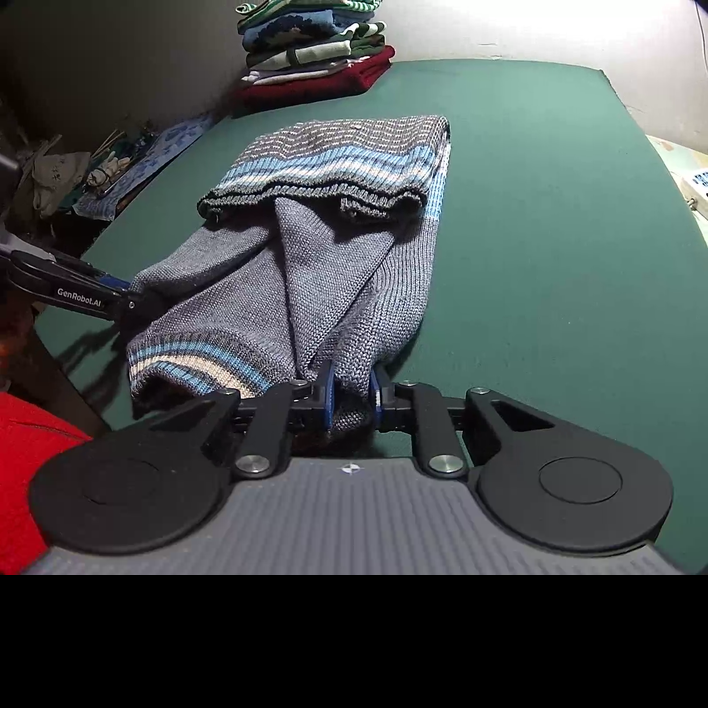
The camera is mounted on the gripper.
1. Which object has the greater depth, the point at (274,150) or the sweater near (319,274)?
the point at (274,150)
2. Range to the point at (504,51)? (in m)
0.501 meters
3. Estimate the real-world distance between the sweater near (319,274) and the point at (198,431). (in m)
0.161 meters
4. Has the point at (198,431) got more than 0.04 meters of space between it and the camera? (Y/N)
Y
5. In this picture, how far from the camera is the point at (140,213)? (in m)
0.432 meters
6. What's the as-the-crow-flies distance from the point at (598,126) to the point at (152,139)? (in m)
1.060 meters
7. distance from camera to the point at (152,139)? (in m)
0.784 meters
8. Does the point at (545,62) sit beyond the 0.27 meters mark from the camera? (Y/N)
Y
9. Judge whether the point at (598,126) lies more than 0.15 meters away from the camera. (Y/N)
Y
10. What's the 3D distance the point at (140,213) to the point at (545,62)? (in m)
0.817 meters
